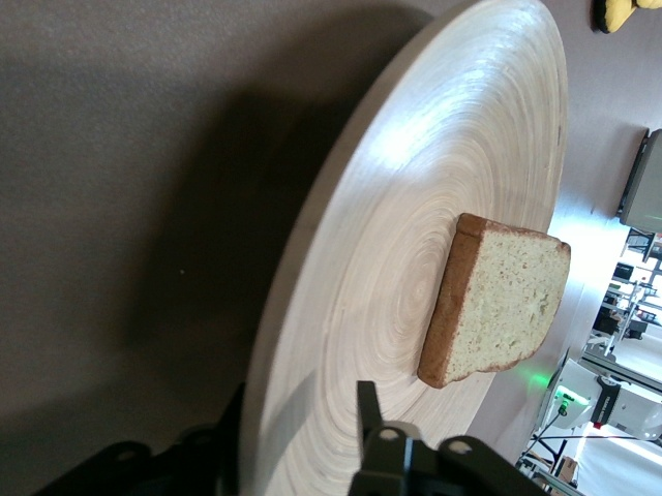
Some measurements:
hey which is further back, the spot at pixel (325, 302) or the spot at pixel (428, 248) The spot at pixel (428, 248)
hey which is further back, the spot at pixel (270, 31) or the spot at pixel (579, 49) The spot at pixel (579, 49)
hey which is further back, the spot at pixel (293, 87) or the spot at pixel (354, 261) The spot at pixel (354, 261)
